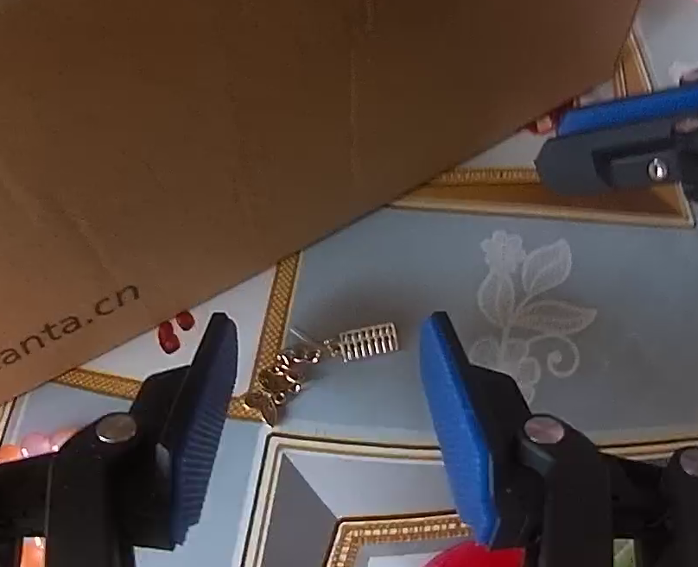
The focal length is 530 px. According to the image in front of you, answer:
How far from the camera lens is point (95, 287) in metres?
0.113

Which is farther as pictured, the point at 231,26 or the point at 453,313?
the point at 453,313

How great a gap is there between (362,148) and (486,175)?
5.8 cm

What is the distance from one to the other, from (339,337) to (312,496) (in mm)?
43

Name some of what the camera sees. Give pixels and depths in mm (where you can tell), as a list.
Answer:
- fruit-patterned tablecloth [581,399]: 131 mm
- silver comb charm [340,353]: 138 mm
- pink bead bracelet [30,452]
- torn cardboard box [193,53]: 80 mm

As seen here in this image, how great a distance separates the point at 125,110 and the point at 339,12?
0.142 ft

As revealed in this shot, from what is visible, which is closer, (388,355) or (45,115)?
(45,115)

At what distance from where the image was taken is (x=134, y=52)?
7.3 centimetres

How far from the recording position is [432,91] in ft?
0.411

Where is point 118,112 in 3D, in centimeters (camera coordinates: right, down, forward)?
(-3.9, -2.8, 8.1)

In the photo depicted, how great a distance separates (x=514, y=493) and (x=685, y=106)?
98mm

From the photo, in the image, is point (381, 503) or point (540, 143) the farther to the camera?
point (540, 143)

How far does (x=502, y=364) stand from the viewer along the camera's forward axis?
0.136 m

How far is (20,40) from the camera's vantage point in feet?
0.194

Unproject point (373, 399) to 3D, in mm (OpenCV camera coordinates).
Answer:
(6, 29, 132)

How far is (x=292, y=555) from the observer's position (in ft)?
0.369

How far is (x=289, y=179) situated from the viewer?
0.122 m

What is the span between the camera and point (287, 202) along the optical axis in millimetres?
129
